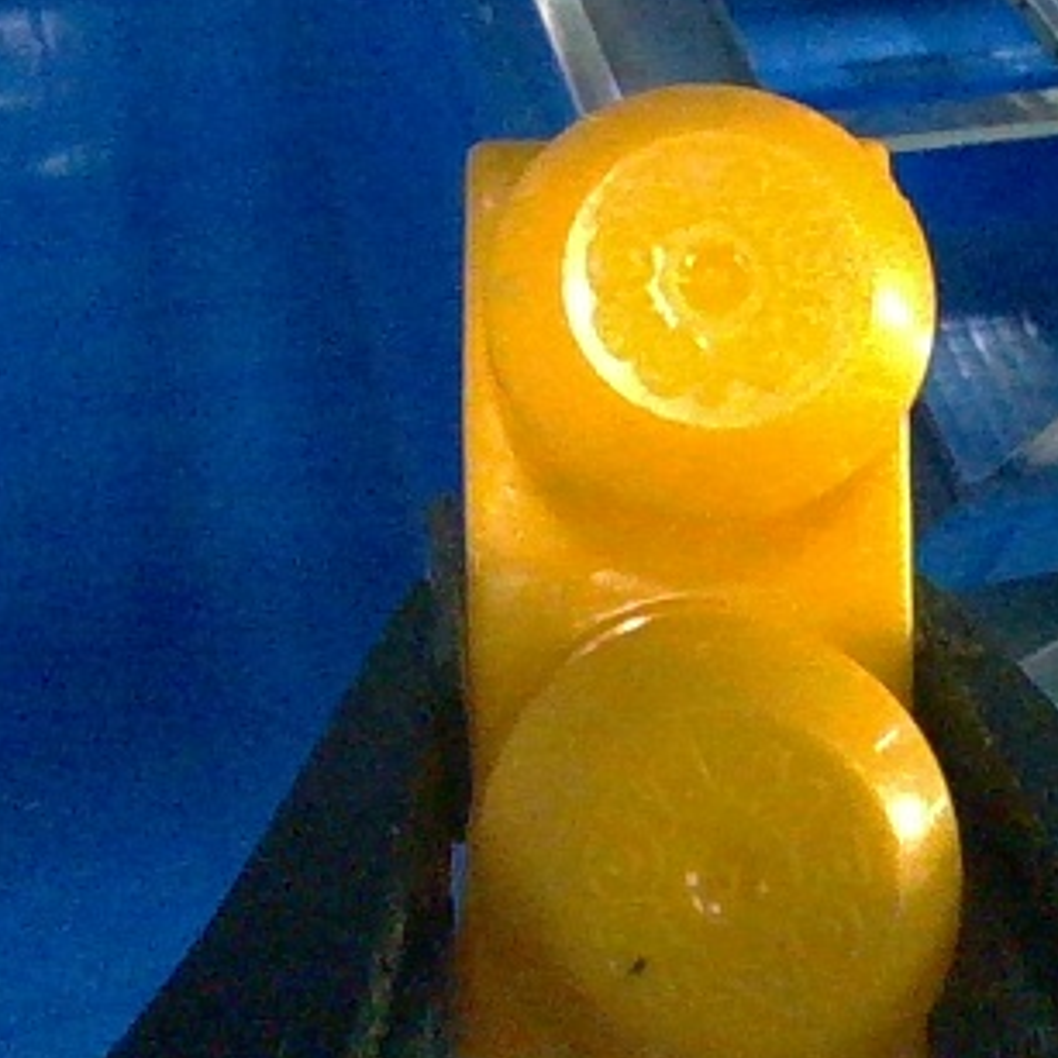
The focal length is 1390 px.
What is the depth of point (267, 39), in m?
0.47
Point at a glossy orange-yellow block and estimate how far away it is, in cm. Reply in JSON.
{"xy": [708, 918], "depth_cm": 7.4}
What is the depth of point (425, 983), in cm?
7.7
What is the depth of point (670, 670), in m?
0.08
